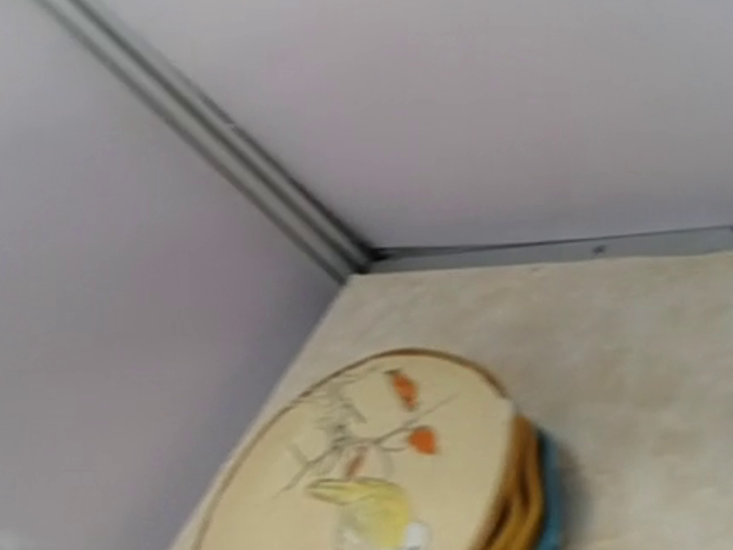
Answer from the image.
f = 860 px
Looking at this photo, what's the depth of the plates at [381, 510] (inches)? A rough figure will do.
17 inches
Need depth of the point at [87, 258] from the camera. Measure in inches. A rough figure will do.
27 inches
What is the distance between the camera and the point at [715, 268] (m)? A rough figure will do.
0.45 meters
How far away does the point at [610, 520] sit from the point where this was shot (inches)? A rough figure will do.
15 inches
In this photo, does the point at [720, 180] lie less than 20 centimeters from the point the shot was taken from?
no
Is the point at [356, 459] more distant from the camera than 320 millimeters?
yes
